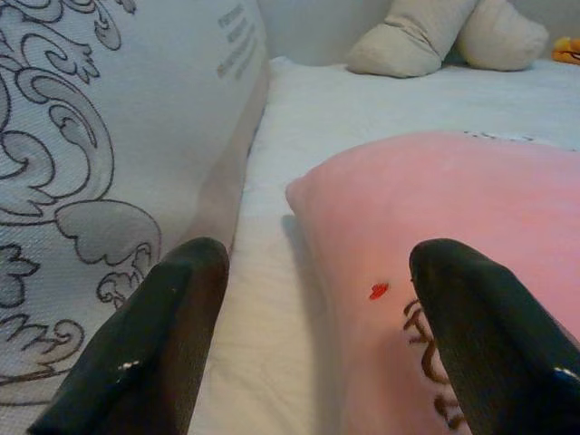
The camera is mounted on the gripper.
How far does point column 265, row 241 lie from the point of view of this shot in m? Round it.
0.36
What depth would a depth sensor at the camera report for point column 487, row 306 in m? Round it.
0.07
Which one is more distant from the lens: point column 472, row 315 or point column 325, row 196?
point column 325, row 196
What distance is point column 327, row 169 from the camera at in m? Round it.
0.31
